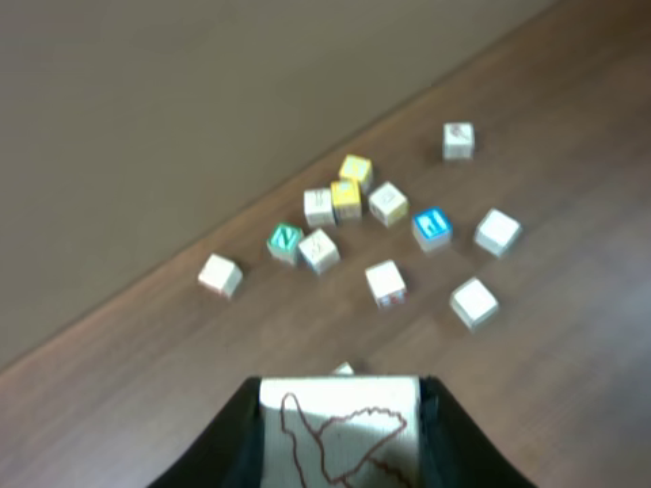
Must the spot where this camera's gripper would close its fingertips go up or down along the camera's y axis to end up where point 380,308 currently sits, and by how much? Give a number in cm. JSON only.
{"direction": "down", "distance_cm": 3.2}

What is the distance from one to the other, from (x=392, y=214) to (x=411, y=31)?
20.9 centimetres

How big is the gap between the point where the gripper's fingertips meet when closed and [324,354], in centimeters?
35.1

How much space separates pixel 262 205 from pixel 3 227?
0.251m

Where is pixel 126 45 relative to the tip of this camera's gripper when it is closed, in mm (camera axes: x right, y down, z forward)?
(-149, -180, 232)

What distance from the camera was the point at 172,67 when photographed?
36.0cm

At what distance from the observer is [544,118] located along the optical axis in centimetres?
51.9

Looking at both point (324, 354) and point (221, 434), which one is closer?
point (221, 434)

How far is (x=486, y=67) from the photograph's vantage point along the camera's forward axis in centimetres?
57.1

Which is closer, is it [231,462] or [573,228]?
[231,462]

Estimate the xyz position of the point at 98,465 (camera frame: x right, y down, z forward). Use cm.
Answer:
(-21.8, 21.4, 42.9)

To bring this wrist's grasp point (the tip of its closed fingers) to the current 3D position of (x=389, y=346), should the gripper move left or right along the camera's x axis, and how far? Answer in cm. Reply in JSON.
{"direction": "right", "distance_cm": 6.0}

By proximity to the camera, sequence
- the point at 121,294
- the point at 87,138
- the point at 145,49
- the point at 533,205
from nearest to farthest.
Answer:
the point at 145,49, the point at 87,138, the point at 533,205, the point at 121,294

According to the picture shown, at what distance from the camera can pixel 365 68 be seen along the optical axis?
49.0cm

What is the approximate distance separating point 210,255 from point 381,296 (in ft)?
0.687

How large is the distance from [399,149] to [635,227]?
10.55 inches

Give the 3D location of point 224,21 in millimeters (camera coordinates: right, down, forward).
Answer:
(-81, -180, 357)

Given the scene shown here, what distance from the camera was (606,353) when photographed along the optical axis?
1.281 feet

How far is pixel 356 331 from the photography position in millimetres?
443

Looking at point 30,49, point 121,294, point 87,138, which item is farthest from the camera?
point 121,294

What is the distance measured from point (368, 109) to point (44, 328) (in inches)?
17.50

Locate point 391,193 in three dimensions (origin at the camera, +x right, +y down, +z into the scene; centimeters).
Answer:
(7.1, -5.5, 47.4)

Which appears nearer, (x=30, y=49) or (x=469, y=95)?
(x=30, y=49)

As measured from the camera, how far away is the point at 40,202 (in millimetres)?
378

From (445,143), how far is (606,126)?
194 mm

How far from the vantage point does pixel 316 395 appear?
0.084 metres

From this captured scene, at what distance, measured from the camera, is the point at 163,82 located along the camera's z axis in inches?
14.36
